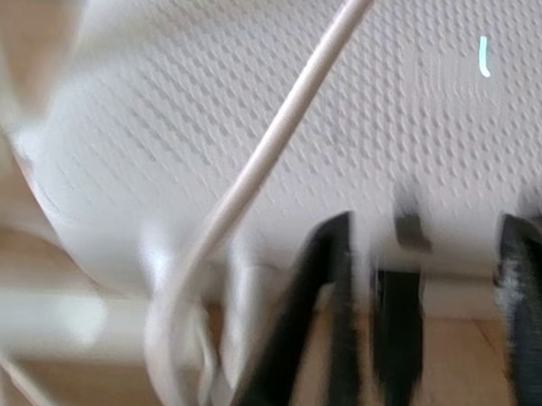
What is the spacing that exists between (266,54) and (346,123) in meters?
0.033

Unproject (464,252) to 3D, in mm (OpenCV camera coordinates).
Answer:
(48, 12, 142)

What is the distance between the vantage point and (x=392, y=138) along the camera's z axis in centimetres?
15.8

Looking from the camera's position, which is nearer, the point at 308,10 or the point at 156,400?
the point at 156,400

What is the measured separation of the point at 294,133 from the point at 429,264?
0.164ft

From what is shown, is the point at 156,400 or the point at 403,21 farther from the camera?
the point at 403,21

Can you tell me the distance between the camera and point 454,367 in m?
0.161

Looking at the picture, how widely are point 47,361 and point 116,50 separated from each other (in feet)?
0.283

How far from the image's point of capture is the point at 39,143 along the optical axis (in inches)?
6.30

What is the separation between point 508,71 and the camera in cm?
17.1

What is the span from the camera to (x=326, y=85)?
0.169 m

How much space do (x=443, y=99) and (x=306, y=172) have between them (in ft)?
0.153

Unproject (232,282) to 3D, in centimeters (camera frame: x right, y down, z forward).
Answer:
(-0.9, 2.0, 15.3)

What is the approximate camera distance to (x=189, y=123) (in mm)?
162

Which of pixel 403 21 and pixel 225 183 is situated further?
pixel 403 21

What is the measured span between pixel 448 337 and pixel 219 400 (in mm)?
68

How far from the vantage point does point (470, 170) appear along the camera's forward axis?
152 millimetres

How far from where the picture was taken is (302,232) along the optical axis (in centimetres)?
14.6

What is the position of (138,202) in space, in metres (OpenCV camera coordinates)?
(-0.031, 0.000, 0.151)

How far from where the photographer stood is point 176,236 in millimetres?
149
